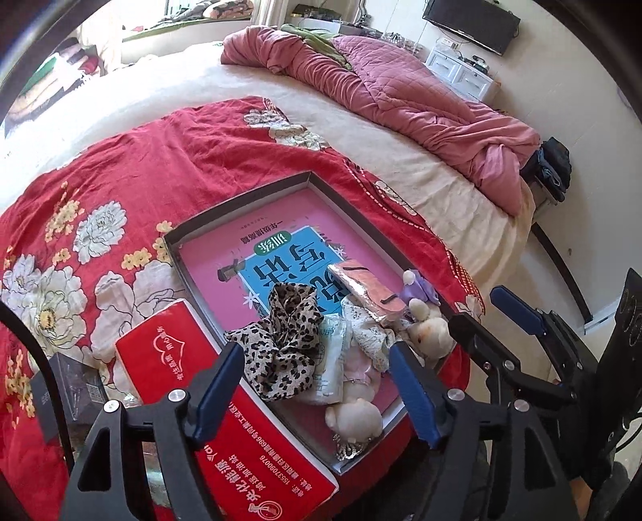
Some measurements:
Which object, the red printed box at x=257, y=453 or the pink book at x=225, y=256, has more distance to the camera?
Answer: The pink book is further away.
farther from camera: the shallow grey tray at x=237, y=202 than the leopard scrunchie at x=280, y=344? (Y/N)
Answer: Y
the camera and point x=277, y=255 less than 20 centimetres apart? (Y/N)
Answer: N
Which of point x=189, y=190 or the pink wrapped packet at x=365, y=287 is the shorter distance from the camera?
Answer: The pink wrapped packet at x=365, y=287, it seems.
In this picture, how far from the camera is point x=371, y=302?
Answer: The depth is 23.5 centimetres.
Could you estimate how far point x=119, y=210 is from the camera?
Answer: Somewhere near 27.0 centimetres.
